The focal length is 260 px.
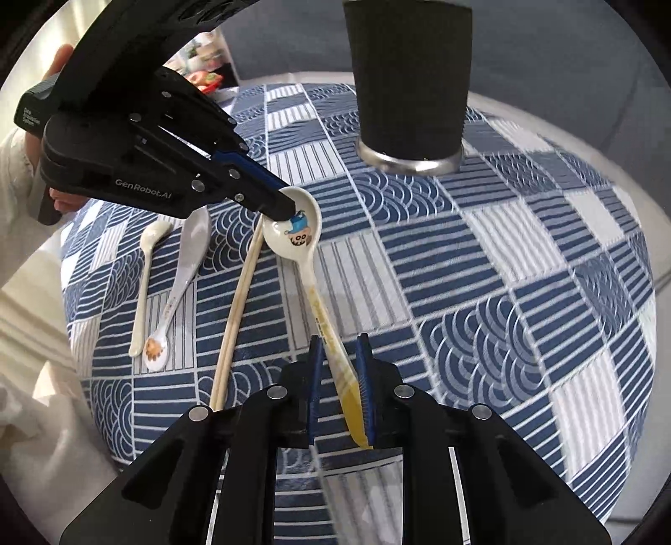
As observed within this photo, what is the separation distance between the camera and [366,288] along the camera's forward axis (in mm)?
165

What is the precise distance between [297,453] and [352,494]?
3.9cm

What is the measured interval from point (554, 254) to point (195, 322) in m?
0.288

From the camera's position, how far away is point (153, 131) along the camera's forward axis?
79 mm

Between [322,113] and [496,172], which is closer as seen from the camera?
[496,172]

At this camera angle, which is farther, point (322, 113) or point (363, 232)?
point (322, 113)

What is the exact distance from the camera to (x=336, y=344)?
124mm

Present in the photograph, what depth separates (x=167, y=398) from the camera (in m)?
0.143

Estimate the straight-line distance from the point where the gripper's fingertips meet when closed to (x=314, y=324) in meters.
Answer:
0.033

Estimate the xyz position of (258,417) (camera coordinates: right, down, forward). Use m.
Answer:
(-0.023, 0.041, 0.067)

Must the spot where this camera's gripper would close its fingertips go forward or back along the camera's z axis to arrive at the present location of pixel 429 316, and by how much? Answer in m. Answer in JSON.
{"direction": "forward", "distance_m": 0.020}

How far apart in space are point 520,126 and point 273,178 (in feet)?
1.192

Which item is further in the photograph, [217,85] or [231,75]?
[231,75]

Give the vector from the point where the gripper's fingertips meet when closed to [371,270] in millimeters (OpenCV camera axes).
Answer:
(23, -42, 42)

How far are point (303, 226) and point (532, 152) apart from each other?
0.299 m

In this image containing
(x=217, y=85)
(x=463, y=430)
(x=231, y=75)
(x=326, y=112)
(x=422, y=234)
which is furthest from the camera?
(x=231, y=75)

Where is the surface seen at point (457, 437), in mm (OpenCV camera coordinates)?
(38, 49, 62)

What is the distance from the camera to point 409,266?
16.8 centimetres

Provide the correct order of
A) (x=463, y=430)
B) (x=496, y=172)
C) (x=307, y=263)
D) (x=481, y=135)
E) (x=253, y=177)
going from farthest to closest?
1. (x=481, y=135)
2. (x=496, y=172)
3. (x=307, y=263)
4. (x=253, y=177)
5. (x=463, y=430)

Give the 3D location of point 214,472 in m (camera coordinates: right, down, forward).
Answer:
(-0.034, 0.055, 0.052)

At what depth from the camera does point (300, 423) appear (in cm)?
7.0

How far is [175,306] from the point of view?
17.7 cm

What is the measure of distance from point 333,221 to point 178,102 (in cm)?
14.3

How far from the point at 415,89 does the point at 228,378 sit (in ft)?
0.800

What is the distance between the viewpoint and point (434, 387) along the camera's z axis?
12.7 centimetres

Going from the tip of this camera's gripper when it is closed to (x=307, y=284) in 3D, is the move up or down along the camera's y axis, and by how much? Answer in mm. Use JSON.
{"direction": "up", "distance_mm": 33}

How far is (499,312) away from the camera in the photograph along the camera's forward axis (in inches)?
5.56
